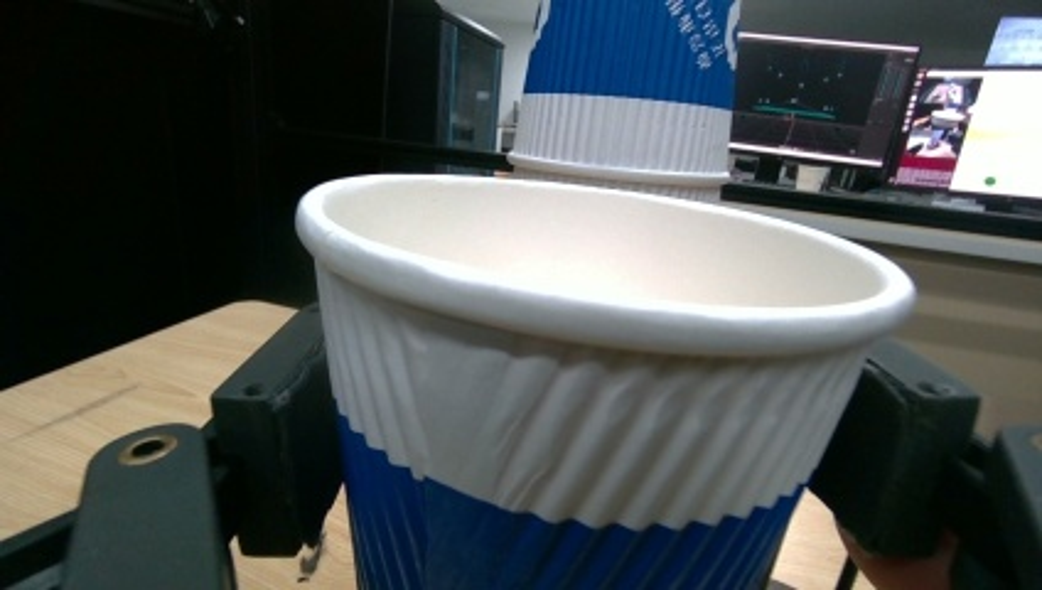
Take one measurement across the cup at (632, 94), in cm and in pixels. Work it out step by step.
Physical span ~ 6.6 cm
Edge pixels: (523, 88), (729, 101)
Span in the image = sqrt((729 - 523)**2 + (101 - 88)**2) = 206 px
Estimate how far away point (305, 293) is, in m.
1.480
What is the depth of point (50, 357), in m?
1.028
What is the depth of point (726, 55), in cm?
16.3
